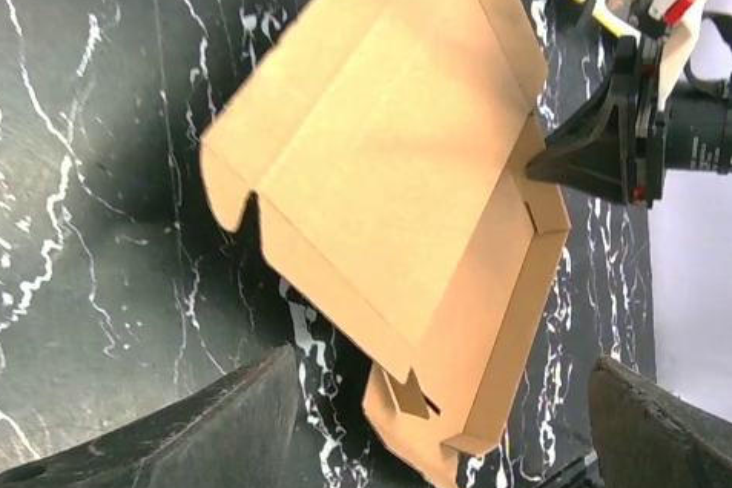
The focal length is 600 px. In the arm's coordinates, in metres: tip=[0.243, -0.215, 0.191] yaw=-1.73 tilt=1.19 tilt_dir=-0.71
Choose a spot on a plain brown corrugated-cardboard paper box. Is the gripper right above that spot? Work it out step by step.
Plain brown corrugated-cardboard paper box: pixel (381, 135)
Where the gripper would land: (116, 343)
Error right in the image ≈ 0.092 m
Error up in the image ≈ 0.100 m
Image right, in the arm's axes = (cos(yaw), sin(yaw)) = (cos(-1.73), sin(-1.73)) = (-0.159, -0.987)
Image up, in the arm's axes = (-sin(yaw), cos(yaw)) = (0.987, -0.159)
Move = error right × image right + error up × image up = 0.092 × (-0.159, -0.987) + 0.100 × (0.987, -0.159) = (0.084, -0.107) m
New position = tip + move = (0.243, -0.215) + (0.084, -0.107) = (0.327, -0.322) m
Length of the move = √(0.084² + (-0.107)²) = 0.136 m
Lined up (within 0.02 m)? 0.136 ≥ 0.02, so no
